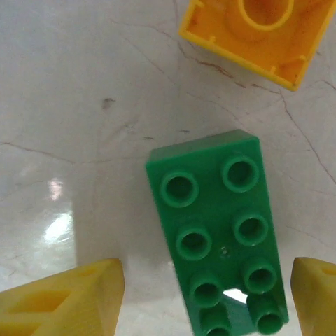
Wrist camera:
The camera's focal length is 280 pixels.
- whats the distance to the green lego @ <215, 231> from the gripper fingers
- I estimate 0.9 in.
